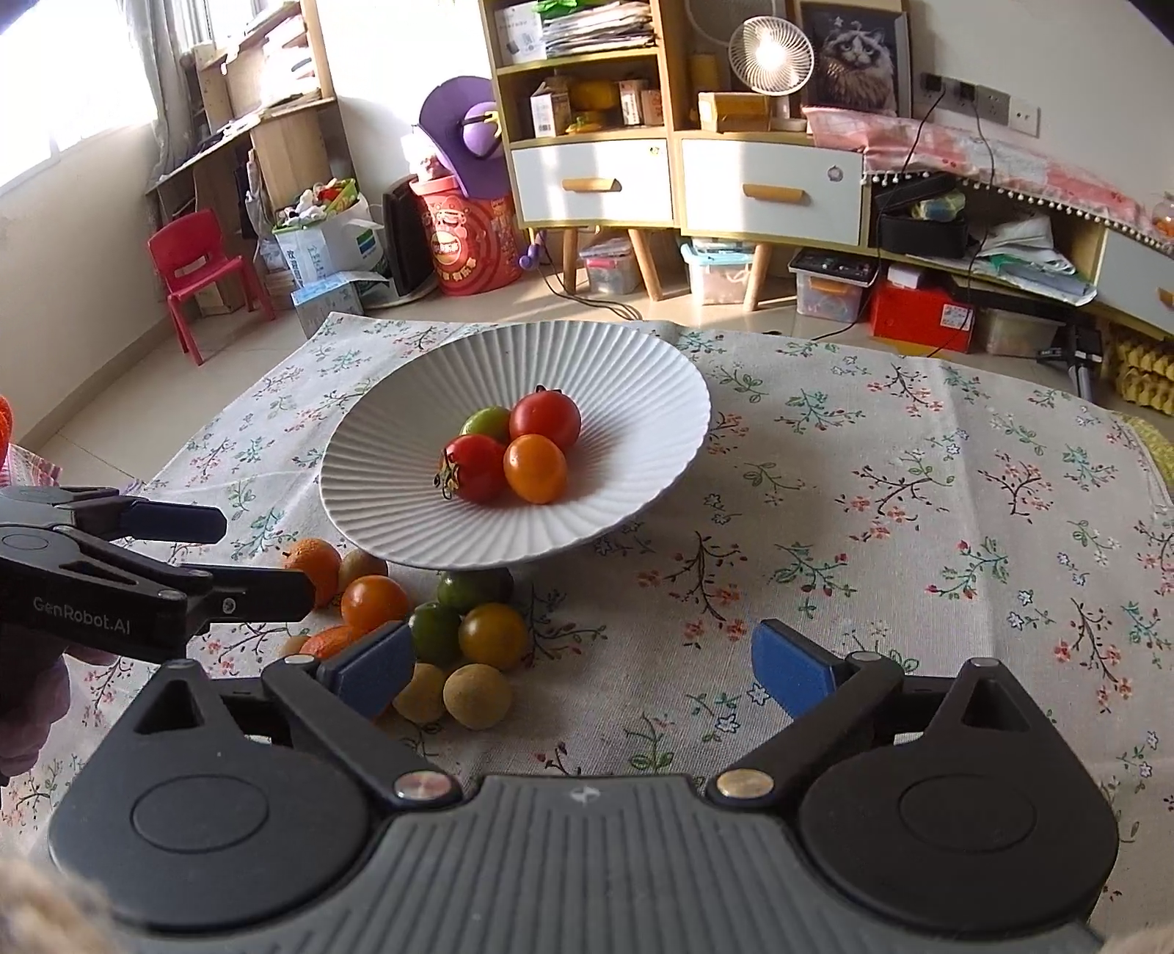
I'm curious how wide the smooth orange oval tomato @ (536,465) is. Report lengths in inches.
1.2 inches.

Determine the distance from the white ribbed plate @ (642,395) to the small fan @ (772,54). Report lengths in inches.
40.6 inches.

